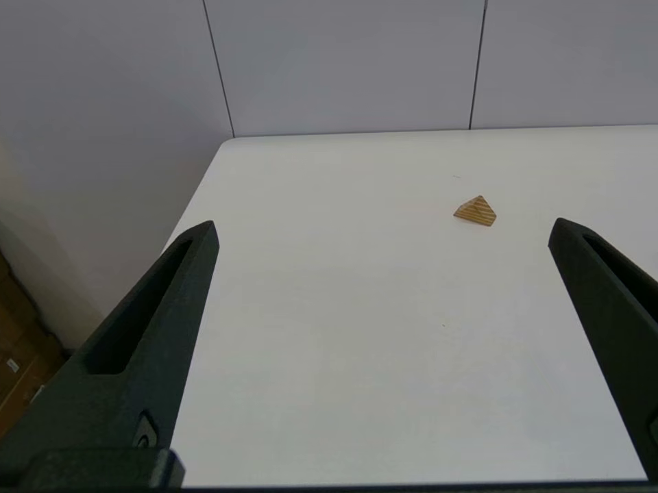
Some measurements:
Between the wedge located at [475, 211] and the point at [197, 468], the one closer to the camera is the point at [197, 468].
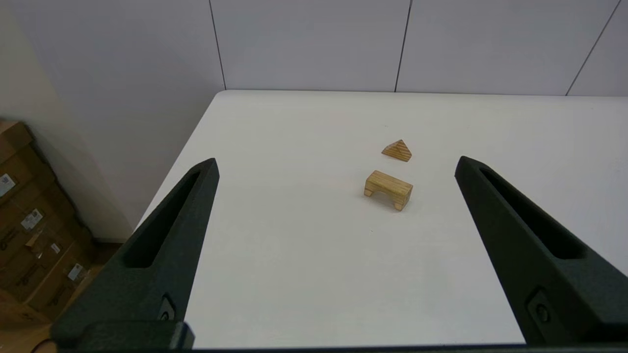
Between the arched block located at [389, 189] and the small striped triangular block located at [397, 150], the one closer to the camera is the arched block.
